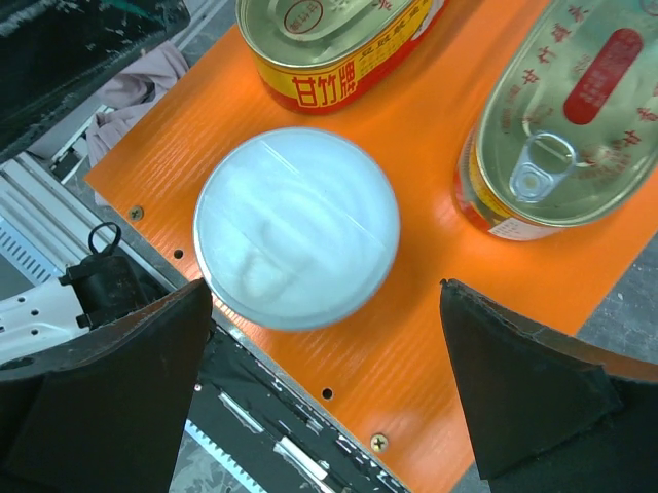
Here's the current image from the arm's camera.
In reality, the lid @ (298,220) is 6.6 cm wide.
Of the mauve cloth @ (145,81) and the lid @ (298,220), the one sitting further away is the mauve cloth.
